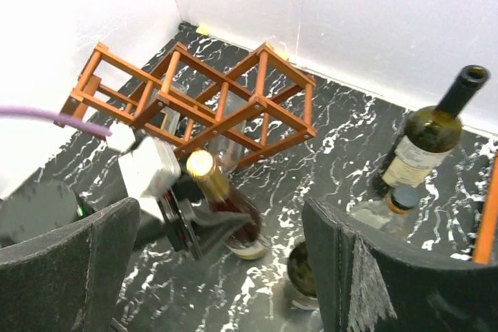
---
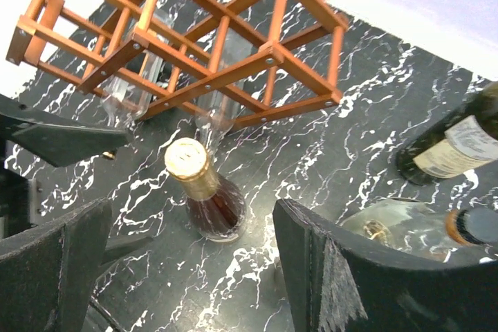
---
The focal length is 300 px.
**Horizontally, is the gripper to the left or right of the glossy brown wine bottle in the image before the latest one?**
Left

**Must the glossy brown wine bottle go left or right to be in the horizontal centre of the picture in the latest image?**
Left

